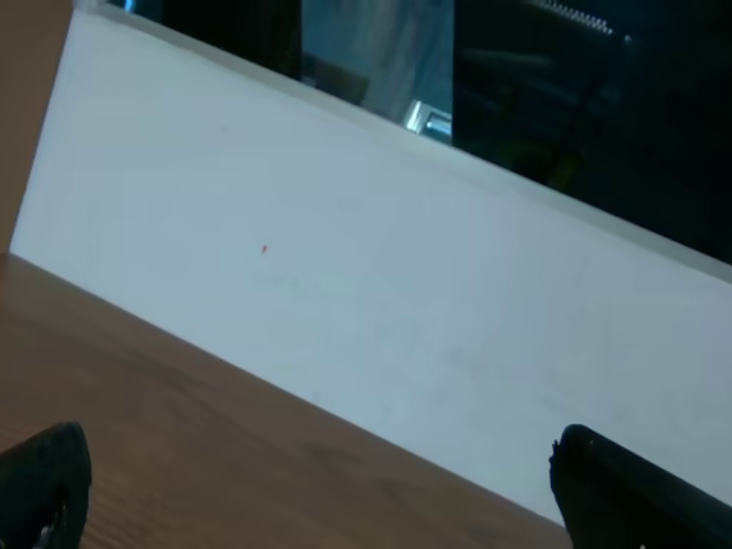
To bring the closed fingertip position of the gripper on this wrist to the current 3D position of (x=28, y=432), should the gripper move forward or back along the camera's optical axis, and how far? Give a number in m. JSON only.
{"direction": "forward", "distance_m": 0.297}

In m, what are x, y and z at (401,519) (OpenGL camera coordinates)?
(0.036, -0.254, -0.517)

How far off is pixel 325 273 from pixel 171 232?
21.4cm

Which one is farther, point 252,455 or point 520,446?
point 520,446

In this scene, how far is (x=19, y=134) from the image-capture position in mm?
604

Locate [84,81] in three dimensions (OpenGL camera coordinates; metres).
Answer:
(-0.374, 0.257, -0.624)

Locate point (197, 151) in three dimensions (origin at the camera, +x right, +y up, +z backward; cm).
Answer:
(-21.8, 15.9, -62.2)

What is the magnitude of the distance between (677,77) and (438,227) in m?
0.323

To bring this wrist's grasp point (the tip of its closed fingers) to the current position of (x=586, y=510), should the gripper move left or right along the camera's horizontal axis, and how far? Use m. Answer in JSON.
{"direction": "right", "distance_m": 0.047}

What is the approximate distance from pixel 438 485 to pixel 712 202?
46.8cm

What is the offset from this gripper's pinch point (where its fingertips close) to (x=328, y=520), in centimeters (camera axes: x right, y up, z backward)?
(-2.6, -19.8, -36.9)

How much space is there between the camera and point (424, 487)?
592 millimetres

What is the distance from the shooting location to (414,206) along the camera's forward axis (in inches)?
23.95

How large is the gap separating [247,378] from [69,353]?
217 mm

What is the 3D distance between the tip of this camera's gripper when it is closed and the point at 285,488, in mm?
426

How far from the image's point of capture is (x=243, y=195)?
2.049 ft

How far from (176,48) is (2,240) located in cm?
36.1

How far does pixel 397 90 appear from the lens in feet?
2.051

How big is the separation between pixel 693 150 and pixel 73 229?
79.2cm

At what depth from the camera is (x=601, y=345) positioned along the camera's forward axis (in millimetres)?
612

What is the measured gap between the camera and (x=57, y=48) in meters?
0.611

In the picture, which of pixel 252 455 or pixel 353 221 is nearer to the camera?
pixel 252 455

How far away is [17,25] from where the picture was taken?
0.542 m

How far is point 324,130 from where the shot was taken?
1.986ft
